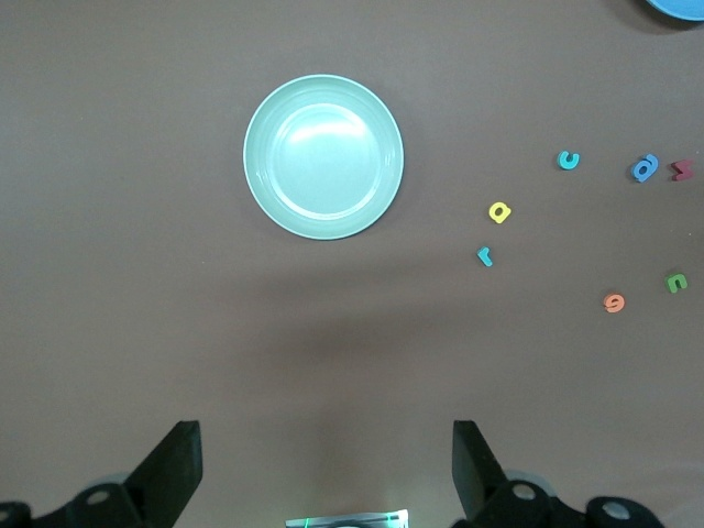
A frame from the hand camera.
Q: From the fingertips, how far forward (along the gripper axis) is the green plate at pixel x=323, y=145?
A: 39.0 centimeters.
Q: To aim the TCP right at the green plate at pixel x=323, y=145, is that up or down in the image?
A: Up.
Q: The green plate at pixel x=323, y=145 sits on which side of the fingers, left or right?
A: Left.
